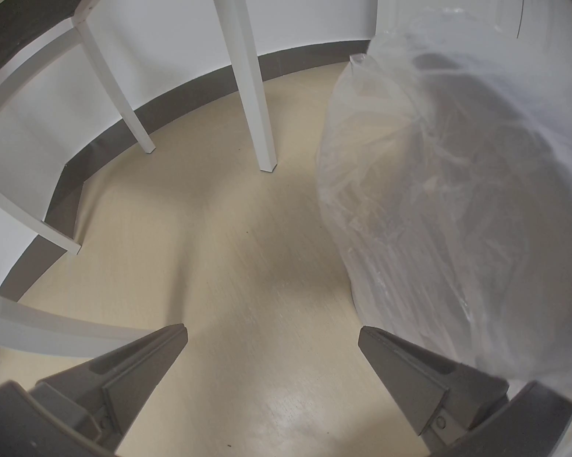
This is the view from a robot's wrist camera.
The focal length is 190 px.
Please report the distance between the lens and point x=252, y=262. Roughly 26.3 cm from the viewpoint.
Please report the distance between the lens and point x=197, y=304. Roughly 23.6 cm from the viewpoint.
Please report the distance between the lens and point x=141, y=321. Roughly 22.4 cm from the viewpoint.
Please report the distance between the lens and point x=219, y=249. Roughly 27.6 cm from the viewpoint.
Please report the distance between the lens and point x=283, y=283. Roughly 24.5 cm from the viewpoint.
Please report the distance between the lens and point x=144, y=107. Roughly 41.8 cm from the viewpoint.
